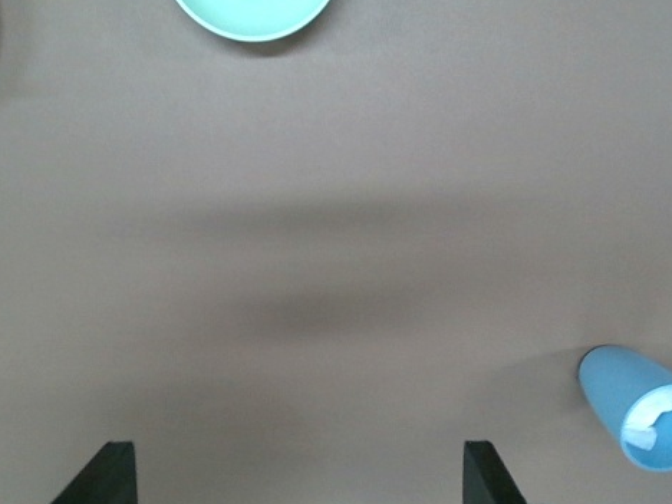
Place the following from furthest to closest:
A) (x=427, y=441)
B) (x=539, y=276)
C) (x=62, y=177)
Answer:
1. (x=427, y=441)
2. (x=539, y=276)
3. (x=62, y=177)

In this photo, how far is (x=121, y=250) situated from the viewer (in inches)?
19.34

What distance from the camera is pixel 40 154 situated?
1.530 ft

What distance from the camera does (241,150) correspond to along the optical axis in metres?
0.473

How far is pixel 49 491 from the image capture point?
0.553m

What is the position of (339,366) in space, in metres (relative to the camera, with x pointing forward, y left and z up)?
(0.531, -0.003, -0.109)

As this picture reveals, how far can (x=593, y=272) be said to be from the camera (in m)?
0.518

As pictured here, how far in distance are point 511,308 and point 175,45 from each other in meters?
0.377

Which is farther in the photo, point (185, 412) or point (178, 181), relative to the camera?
point (185, 412)

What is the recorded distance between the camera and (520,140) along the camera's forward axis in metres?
0.482

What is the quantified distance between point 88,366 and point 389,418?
29.1 cm

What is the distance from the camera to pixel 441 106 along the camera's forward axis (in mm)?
471

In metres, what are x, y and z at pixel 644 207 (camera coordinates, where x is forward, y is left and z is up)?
(0.503, -0.281, 0.041)

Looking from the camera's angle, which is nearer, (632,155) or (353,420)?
(632,155)

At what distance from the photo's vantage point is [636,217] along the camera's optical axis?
50.6 cm

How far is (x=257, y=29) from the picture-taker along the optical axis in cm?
42.0

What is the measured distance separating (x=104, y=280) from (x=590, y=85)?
1.506 feet

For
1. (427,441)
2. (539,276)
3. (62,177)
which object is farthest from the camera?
(427,441)

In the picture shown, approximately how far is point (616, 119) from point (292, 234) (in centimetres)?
30.1

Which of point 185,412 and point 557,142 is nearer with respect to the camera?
point 557,142

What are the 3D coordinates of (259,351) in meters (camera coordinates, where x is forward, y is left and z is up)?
(0.523, 0.072, -0.093)

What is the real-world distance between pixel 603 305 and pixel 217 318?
14.32 inches

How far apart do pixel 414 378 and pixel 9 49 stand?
453 mm
